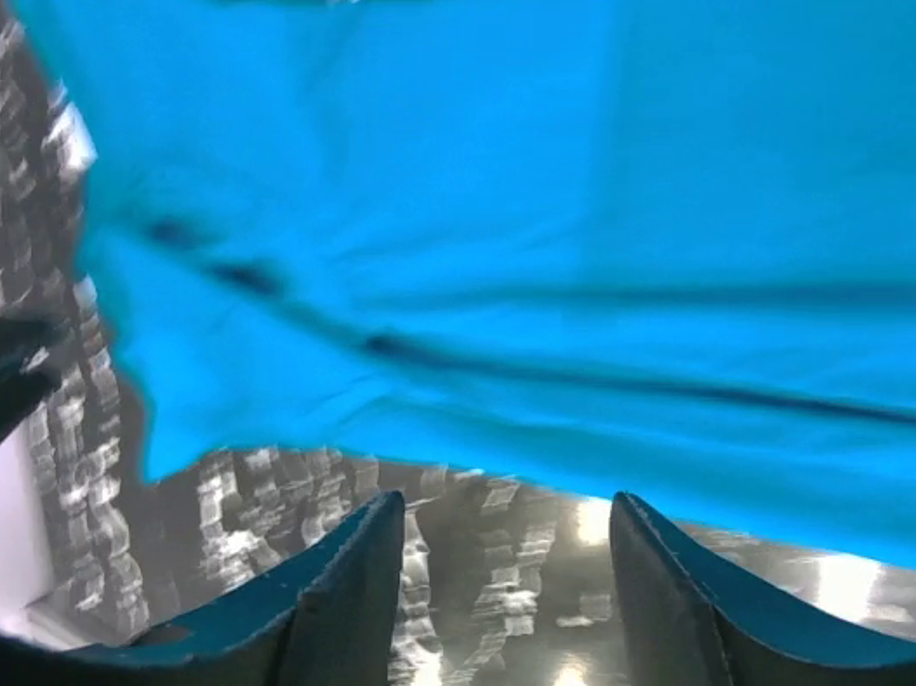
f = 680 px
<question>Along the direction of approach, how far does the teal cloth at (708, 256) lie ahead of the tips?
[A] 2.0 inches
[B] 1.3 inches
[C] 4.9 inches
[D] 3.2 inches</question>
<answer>[C]</answer>
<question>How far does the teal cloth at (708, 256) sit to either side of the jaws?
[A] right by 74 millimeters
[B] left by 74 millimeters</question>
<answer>[A]</answer>
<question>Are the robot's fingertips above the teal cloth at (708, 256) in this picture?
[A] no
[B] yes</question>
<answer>[A]</answer>
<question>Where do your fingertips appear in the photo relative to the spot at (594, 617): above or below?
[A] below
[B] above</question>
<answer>[B]</answer>
